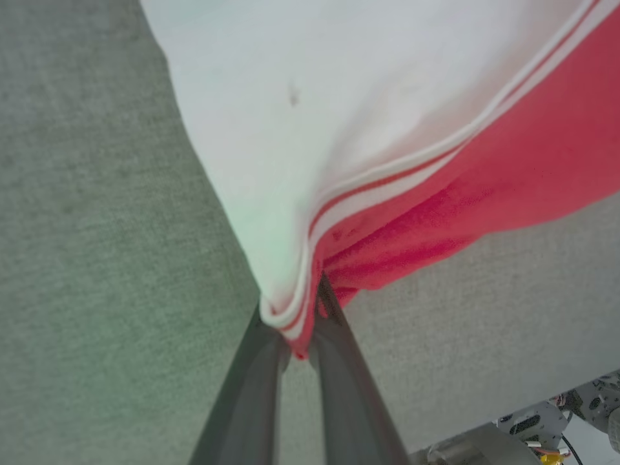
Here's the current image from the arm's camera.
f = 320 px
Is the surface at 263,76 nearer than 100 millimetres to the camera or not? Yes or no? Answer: yes
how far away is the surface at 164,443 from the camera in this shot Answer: about 108 millimetres
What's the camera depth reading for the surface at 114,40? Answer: about 67 millimetres
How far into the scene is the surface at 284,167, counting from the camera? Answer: about 81 millimetres
